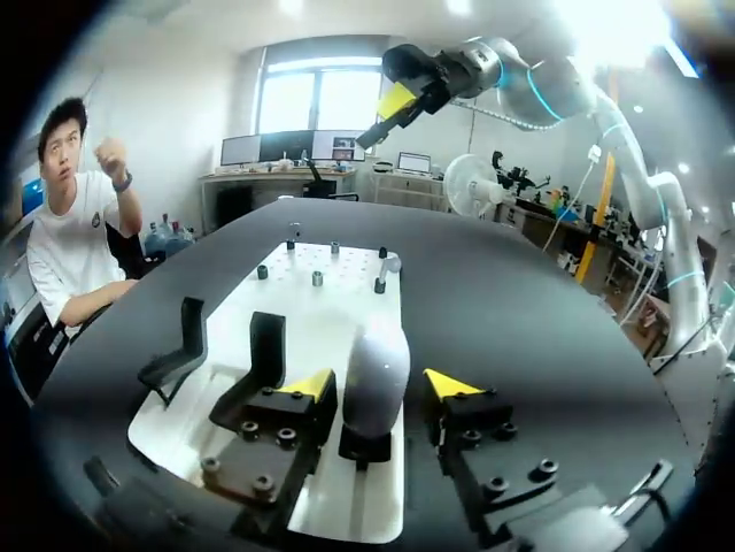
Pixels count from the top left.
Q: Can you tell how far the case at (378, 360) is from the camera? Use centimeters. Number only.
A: 7.6
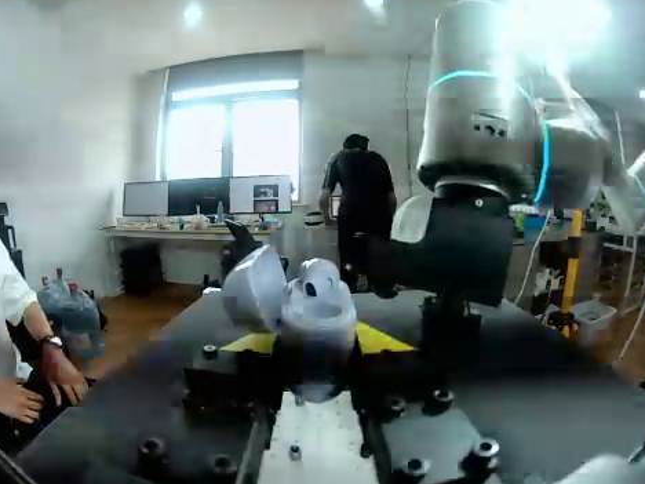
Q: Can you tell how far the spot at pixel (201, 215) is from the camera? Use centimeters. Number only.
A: 221.0
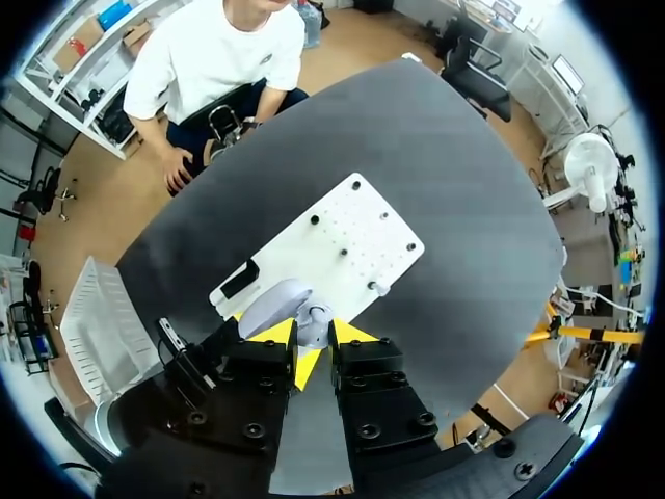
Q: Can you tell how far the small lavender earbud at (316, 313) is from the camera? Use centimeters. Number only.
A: 11.5
